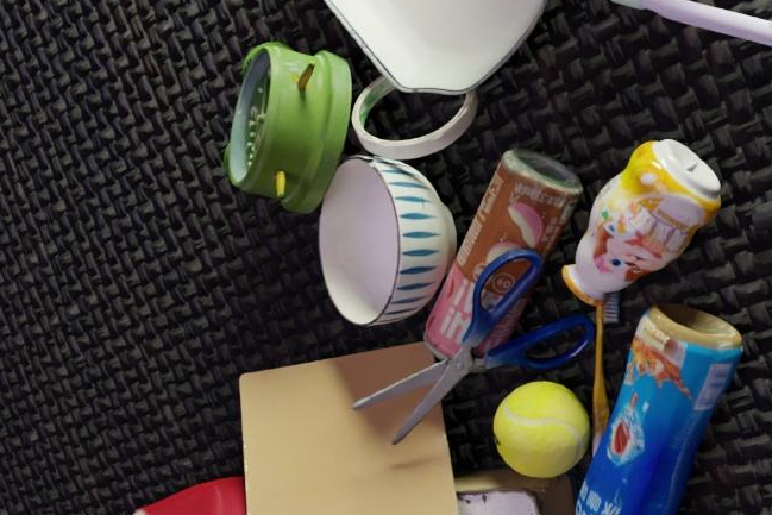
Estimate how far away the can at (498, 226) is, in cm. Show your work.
Edges: (542, 154), (444, 359)
Actual span ≈ 15.3 cm
Span in the image = √((542 − 444)² + (359 − 154)²) = 227 px
Focal length ≈ 1090 px
Distance from the camera = focal length × actual span ÷ span in the image = 1090 × 15.3 ÷ 227 = 73.5 cm
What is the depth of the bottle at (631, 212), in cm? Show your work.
Edges: (698, 156), (575, 295)
Actual span ≈ 11.5 cm
Span in the image = √((698 − 575)² + (295 − 156)²) = 186 px
Distance from the camera = focal length × actual span ÷ span in the image = 1090 × 11.5 ÷ 186 = 67.4 cm
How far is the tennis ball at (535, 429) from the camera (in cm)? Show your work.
Edges: (492, 429), (590, 429)
Actual span ≈ 6.6 cm
Span in the image = 590 − 492 = 98 px
Distance from the camera = focal length × actual span ÷ span in the image = 1090 × 6.6 ÷ 98 = 73.4 cm
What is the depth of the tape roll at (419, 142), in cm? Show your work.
Edges: (351, 109), (468, 129)
Actual span ≈ 8.0 cm
Span in the image = √((468 − 351)² + (129 − 109)²) = 119 px
Distance from the camera = focal length × actual span ÷ span in the image = 1090 × 8.0 ÷ 119 = 73.3 cm
